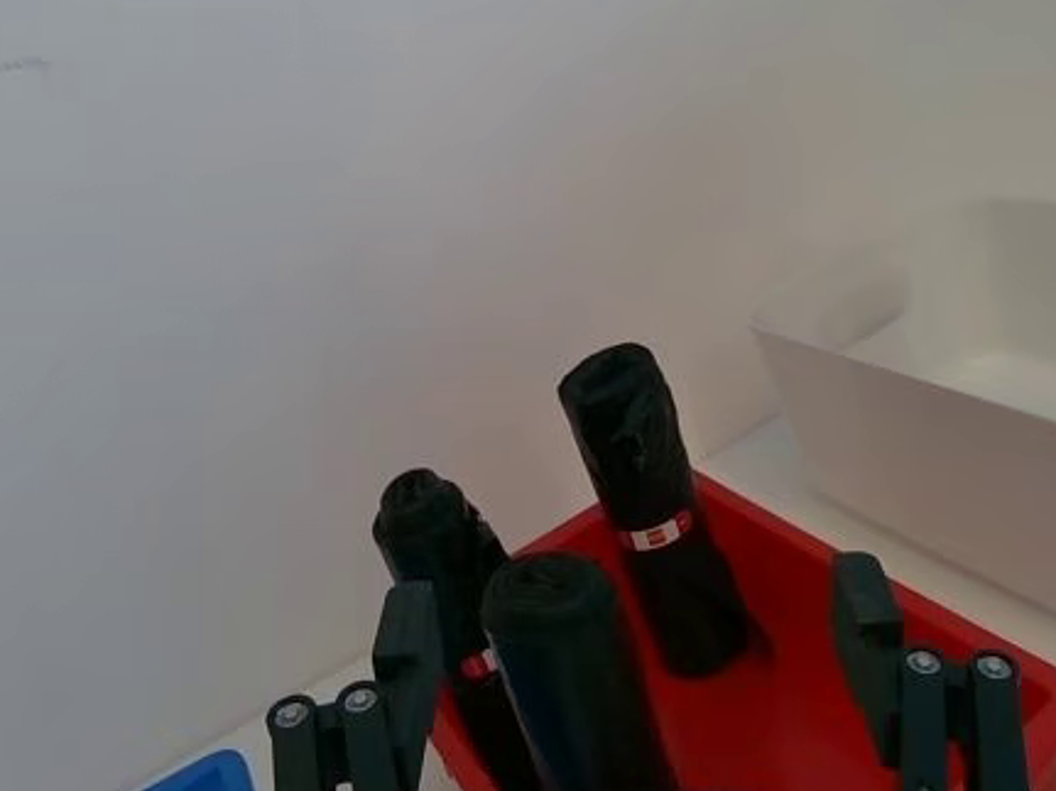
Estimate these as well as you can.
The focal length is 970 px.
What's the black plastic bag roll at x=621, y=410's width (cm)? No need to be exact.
4 centimeters
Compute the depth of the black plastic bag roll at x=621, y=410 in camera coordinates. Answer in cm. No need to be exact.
39 centimeters
